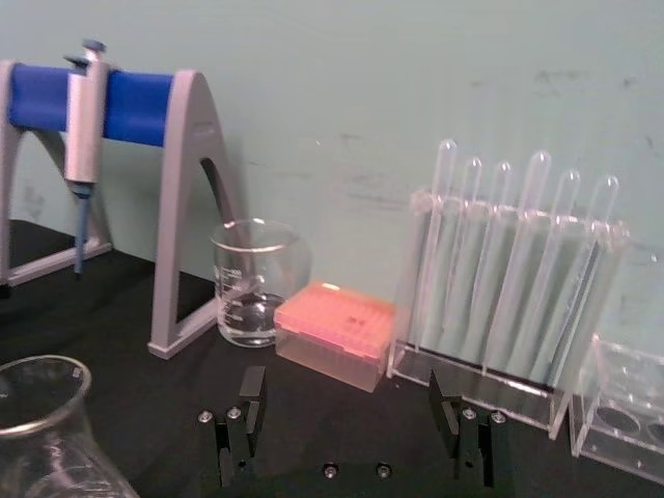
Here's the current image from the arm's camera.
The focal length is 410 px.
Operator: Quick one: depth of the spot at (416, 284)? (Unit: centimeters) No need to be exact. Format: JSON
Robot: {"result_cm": 43}
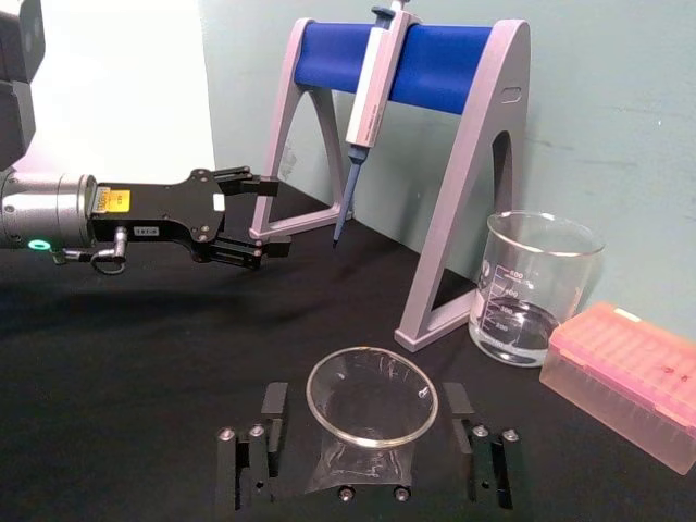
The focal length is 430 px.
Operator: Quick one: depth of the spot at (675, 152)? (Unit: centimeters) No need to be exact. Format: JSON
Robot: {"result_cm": 33}
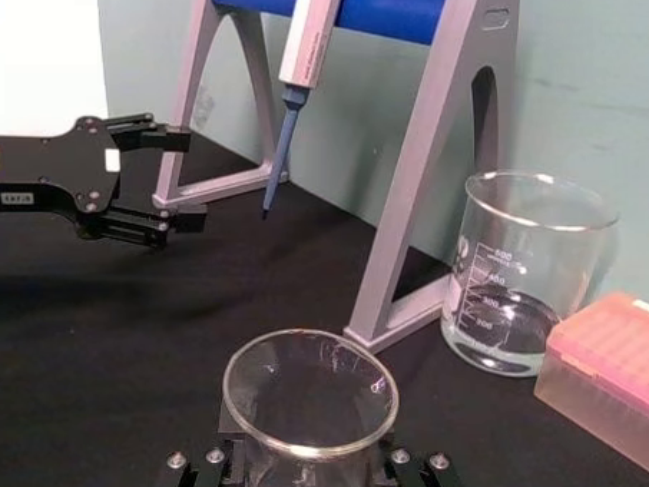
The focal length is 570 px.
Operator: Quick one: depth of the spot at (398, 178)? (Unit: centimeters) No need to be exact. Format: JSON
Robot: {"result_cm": 37}
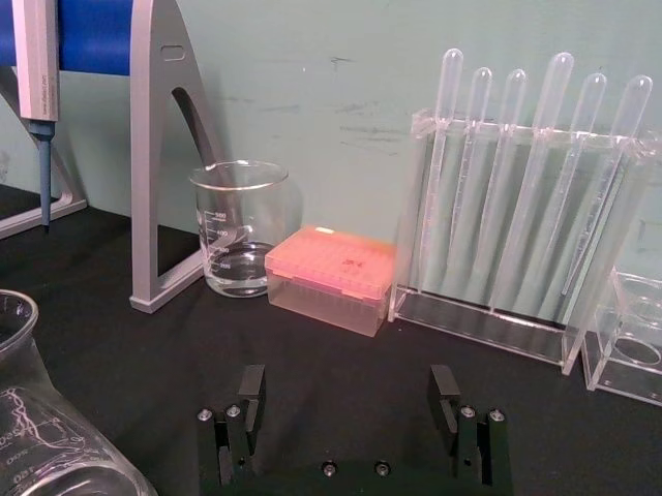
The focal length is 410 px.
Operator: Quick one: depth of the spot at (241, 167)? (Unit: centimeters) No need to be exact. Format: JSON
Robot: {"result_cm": 43}
